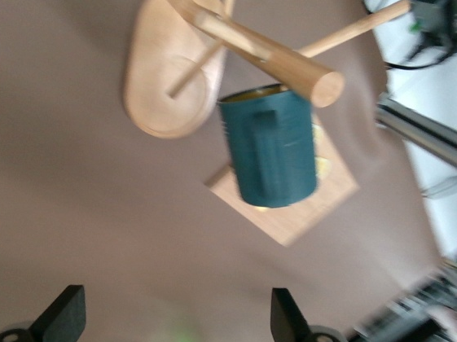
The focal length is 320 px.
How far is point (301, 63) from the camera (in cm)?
21.6
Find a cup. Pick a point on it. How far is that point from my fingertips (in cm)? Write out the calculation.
Where the fingertips would meet: pixel (179, 305), depth ≈ 16.4 cm
Cup: pixel (267, 121), depth ≈ 23.2 cm
Forward = object depth − fingertip depth = 23.2 − 16.4 = 6.8 cm
Right of the fingertips ≈ 6.1 cm
Down from the fingertips ≈ -11.0 cm
Distance = √(forward² + right² + down²) = √(6.8² + 6.1² + (-11.0)²) = 14.3 cm
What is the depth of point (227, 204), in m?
0.671
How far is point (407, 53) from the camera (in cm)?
59.9
